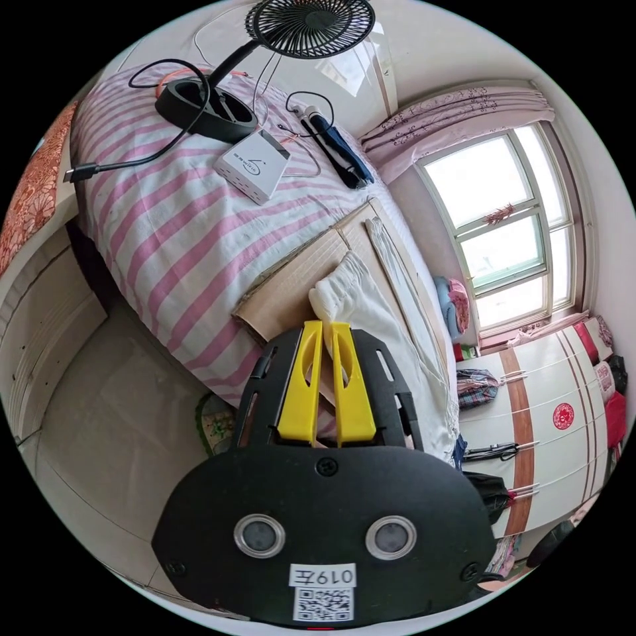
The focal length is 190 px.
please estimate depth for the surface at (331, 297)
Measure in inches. Maybe 8.8 inches.
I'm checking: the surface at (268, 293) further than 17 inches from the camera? No
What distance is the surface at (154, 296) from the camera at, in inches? Roughly 5.4 inches.
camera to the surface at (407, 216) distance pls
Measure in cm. 185.9 centimeters, roughly.
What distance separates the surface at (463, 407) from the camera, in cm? Maybe 197.2 centimeters.
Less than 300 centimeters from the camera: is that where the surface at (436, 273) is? Yes
